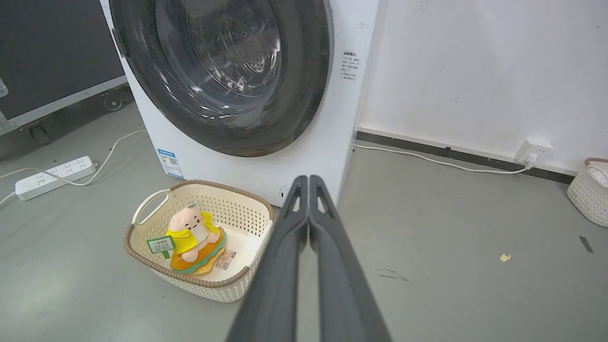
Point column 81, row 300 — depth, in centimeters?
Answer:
51.6 centimeters
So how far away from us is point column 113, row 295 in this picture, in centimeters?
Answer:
53.0 centimeters
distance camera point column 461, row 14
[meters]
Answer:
0.715 meters
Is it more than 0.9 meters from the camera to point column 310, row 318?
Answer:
nope
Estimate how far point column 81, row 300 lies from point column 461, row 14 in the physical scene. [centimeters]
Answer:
131.5 centimeters
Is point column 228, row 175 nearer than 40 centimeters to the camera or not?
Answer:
nope
